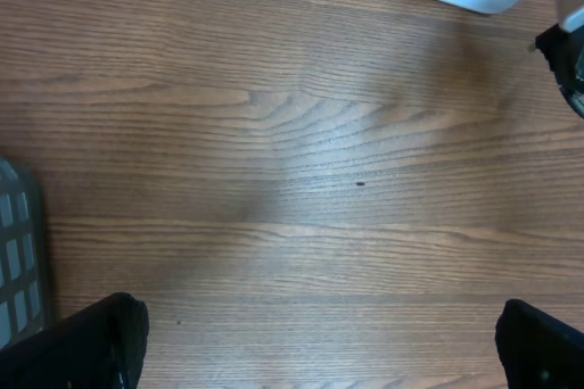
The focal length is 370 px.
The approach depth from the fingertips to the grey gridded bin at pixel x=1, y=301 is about 10.3cm.
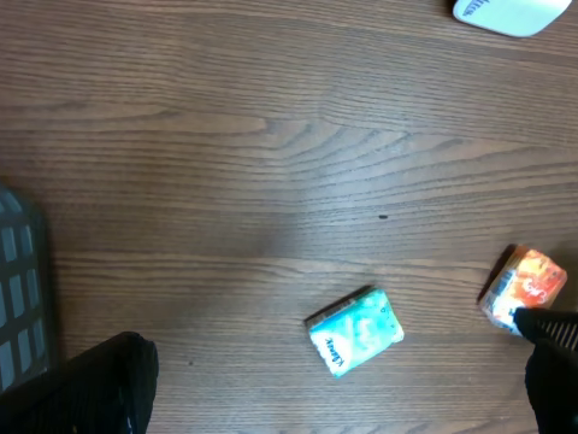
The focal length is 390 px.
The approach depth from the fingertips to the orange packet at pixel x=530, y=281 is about 23.4cm.
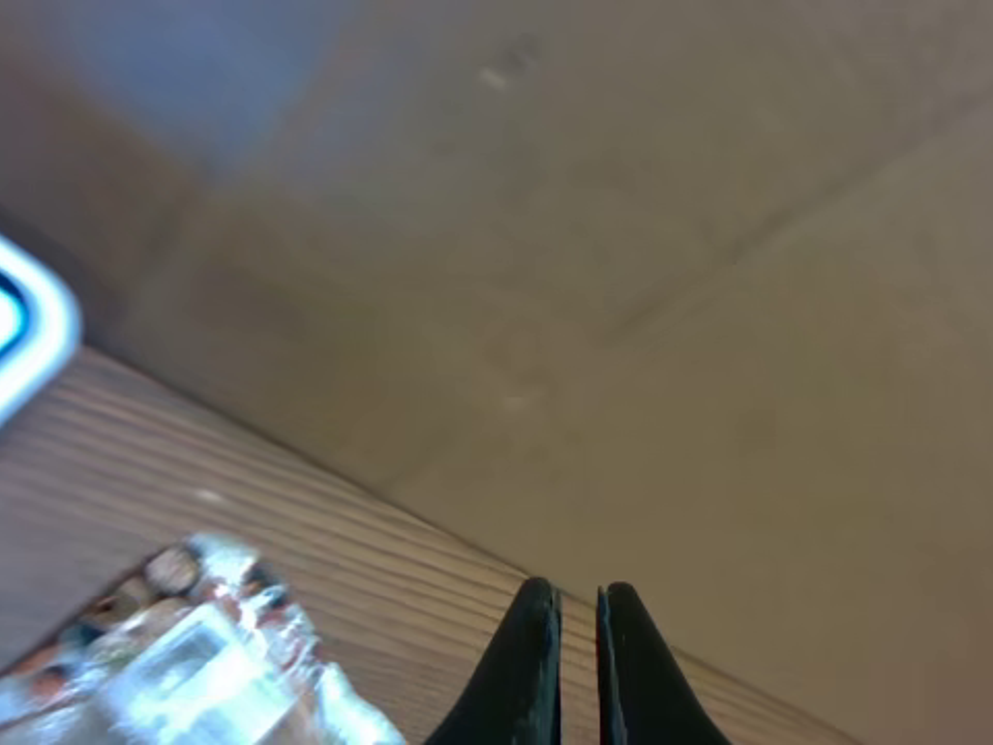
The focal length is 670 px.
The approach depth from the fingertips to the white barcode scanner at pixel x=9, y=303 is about 11.6cm.
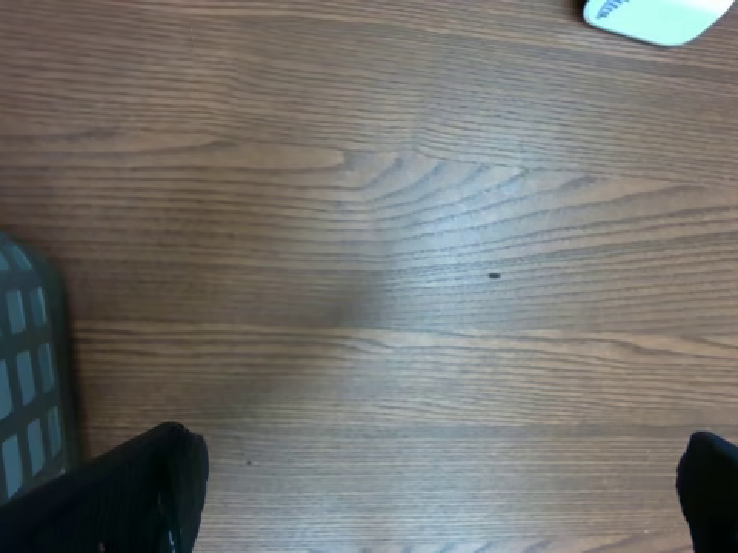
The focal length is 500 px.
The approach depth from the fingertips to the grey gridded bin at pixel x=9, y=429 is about 10.5cm.
